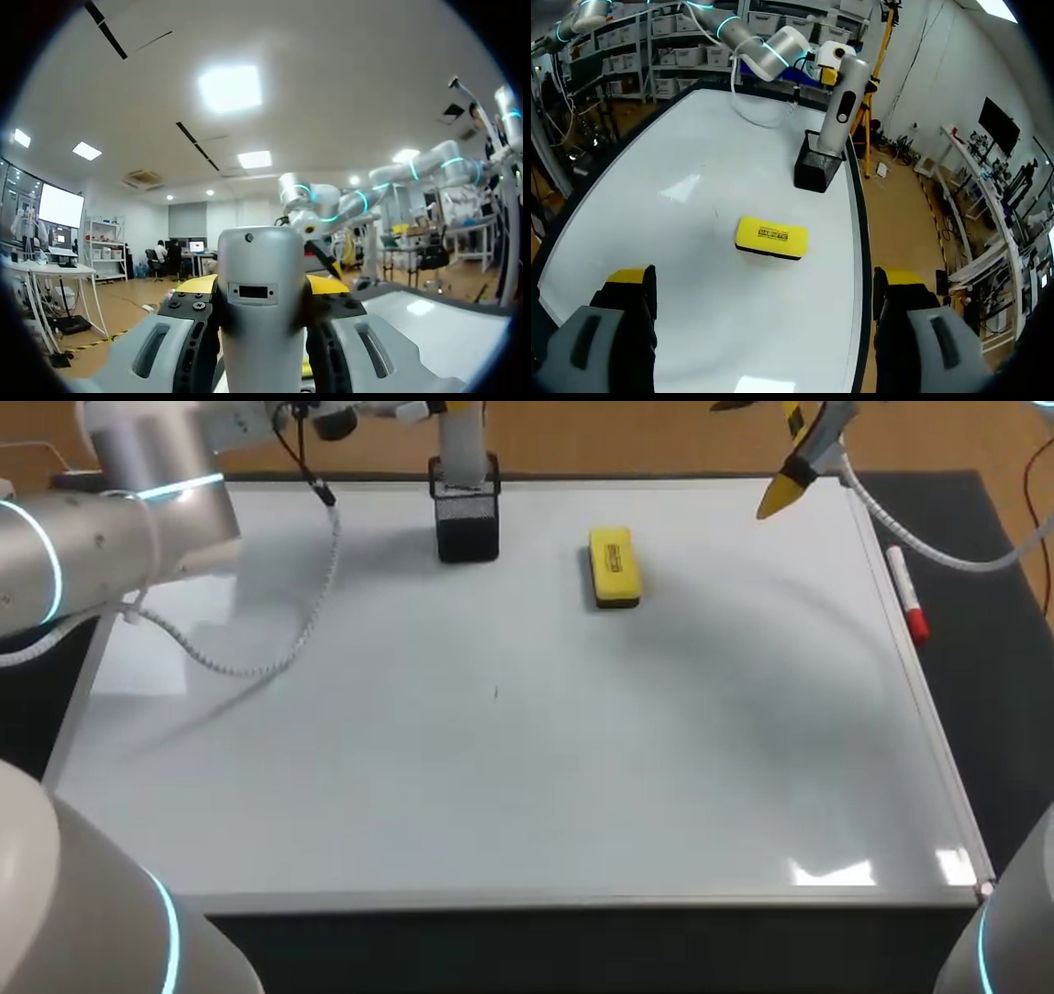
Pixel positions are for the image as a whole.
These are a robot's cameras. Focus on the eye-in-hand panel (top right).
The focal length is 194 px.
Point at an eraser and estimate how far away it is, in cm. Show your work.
Position in the image: (771, 239)
Endpoints: (737, 231), (807, 244)
Apparent span = sqrt((807 - 737)^2 + (244 - 231)^2) = 71 px
Actual span ≈ 11.0 cm
Distance = focal length * actual span / apparent span = 194 * 11.0 / 71 = 30.1 cm
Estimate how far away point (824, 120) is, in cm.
30.8
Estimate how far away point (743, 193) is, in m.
0.371
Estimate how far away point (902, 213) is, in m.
1.449
